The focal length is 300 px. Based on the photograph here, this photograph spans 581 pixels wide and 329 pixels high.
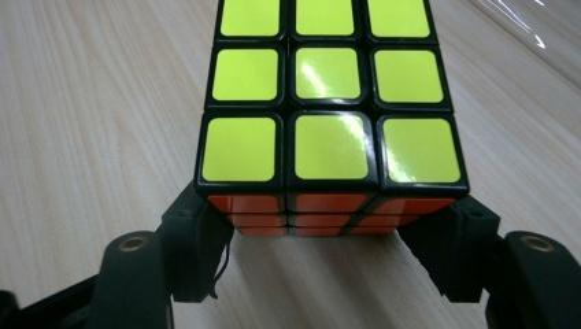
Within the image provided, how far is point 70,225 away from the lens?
0.391 ft

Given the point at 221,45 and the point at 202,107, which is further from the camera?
the point at 202,107

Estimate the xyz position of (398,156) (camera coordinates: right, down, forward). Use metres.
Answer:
(0.022, -0.001, 0.060)

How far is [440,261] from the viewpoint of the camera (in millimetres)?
70

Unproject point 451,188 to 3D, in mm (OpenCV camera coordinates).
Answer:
(32, 5, 58)

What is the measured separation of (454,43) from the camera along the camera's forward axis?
0.14 meters

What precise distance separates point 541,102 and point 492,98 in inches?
0.79

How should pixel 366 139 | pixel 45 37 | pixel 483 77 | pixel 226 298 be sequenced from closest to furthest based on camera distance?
pixel 366 139
pixel 226 298
pixel 483 77
pixel 45 37

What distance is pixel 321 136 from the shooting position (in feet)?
0.20

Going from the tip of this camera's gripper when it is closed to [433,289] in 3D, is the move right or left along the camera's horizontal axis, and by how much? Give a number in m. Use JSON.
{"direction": "right", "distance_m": 0.041}

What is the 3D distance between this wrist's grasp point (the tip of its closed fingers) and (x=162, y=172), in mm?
64

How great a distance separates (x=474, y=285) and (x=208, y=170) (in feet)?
0.21

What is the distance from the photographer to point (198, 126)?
0.13 meters

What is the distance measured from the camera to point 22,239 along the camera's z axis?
0.12 m

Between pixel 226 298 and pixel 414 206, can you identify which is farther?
pixel 226 298

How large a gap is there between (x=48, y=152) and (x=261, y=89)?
0.12 meters

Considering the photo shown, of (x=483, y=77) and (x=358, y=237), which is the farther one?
(x=483, y=77)

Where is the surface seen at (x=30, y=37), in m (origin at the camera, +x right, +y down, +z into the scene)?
(-0.140, -0.068, 0.160)

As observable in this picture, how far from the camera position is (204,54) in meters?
0.15

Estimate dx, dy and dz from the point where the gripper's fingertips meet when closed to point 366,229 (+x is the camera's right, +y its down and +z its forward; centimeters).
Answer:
(1.4, 1.3, -2.2)

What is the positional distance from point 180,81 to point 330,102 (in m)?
0.10

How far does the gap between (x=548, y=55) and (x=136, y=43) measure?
0.20 metres

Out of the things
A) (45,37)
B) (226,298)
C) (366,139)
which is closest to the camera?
(366,139)

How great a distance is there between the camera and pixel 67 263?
113mm

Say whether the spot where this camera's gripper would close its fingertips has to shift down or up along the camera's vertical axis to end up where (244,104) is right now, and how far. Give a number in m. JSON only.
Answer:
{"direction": "up", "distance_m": 0.019}

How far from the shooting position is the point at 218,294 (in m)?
0.11

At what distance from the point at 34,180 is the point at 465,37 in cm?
20.7
